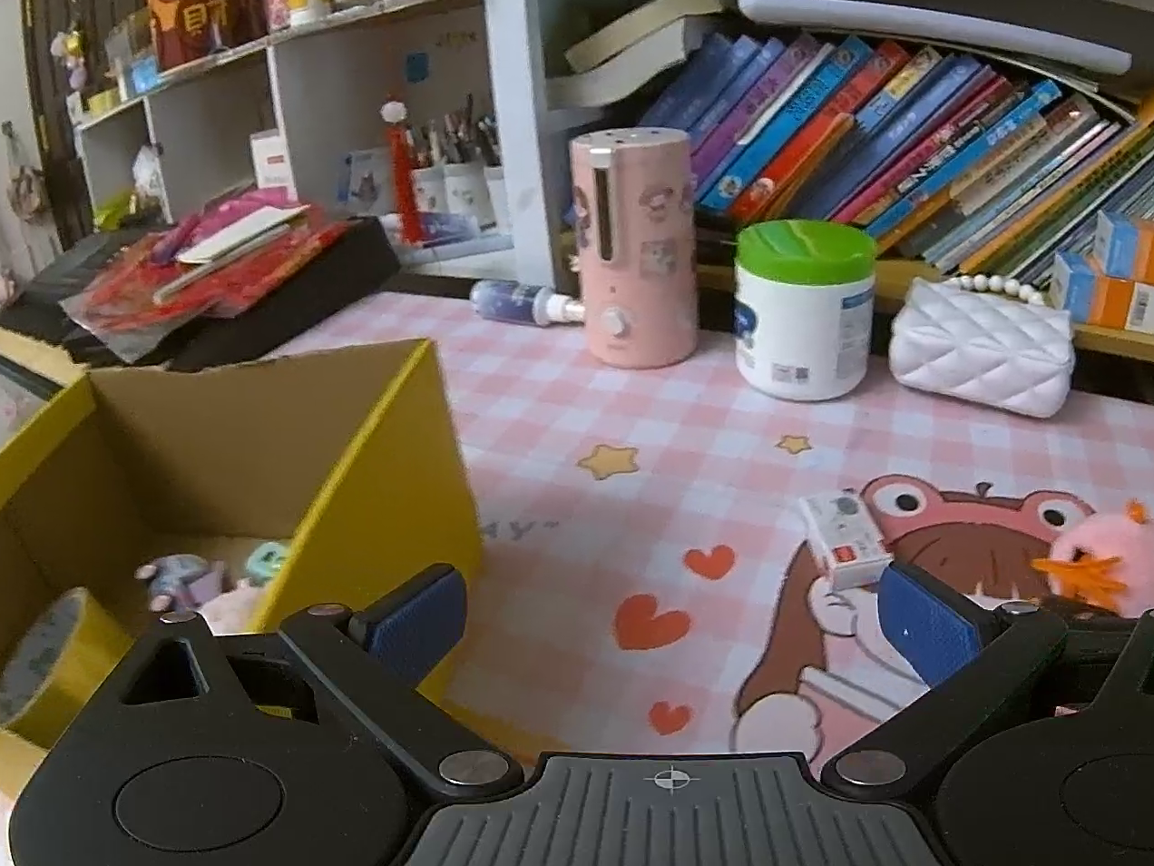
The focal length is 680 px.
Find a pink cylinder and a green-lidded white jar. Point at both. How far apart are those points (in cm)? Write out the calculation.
Pink cylinder: at (629, 174), depth ≈ 42.0 cm
Green-lidded white jar: at (806, 277), depth ≈ 40.0 cm
Offset in the image plane ≈ 13.0 cm
Depth offset = 42.0 − 40.0 = 2.0 cm
Total distance = √(offset in the image plane² + depth offset²) = √(13.0² + 2.0²) = 13.2 cm
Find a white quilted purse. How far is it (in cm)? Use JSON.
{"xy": [987, 347], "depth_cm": 39.8}
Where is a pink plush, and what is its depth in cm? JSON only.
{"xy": [1128, 564], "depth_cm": 20.9}
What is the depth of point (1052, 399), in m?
0.390
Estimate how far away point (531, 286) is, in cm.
55.7
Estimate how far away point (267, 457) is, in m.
0.301
